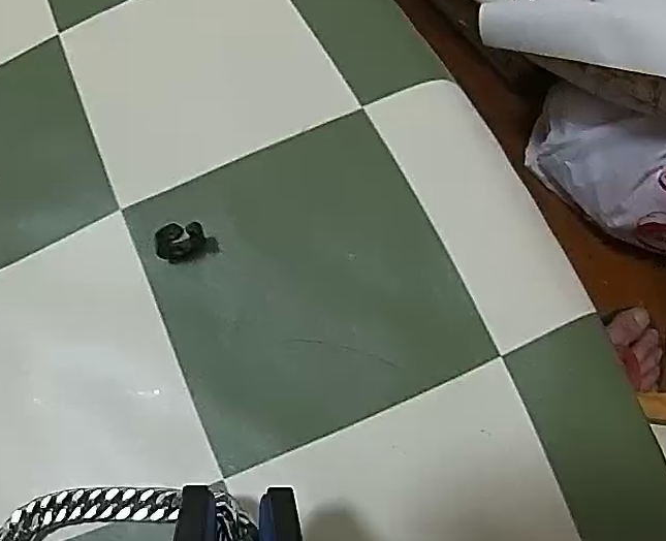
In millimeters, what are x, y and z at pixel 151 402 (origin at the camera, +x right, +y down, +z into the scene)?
(-45, 33, 153)

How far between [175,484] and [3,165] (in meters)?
0.113

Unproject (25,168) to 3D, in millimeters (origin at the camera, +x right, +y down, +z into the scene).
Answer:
(-93, -33, 178)

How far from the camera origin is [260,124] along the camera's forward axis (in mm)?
180

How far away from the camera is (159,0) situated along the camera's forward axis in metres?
0.200

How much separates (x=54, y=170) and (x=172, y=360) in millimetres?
72

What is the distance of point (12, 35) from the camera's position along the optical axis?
0.199 m

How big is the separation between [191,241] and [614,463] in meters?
0.124

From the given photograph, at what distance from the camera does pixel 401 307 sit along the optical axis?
0.161 m

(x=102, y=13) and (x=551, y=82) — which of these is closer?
(x=102, y=13)

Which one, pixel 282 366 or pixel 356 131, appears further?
pixel 356 131

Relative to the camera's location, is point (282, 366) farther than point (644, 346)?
No

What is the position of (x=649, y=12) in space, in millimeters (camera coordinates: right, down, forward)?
(264, -214, 446)

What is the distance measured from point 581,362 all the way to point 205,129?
0.400 feet

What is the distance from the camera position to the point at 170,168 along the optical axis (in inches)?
6.92

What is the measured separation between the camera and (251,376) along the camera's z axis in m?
0.155

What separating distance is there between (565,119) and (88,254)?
537 mm

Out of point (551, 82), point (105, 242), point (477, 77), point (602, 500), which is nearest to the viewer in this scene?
point (602, 500)

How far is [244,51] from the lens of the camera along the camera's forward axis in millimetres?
190

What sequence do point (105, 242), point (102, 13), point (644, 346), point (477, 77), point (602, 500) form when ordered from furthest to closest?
point (477, 77) → point (644, 346) → point (102, 13) → point (105, 242) → point (602, 500)

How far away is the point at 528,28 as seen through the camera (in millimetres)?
493

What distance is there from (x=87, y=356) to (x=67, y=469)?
0.030 m

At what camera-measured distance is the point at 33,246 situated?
0.554ft
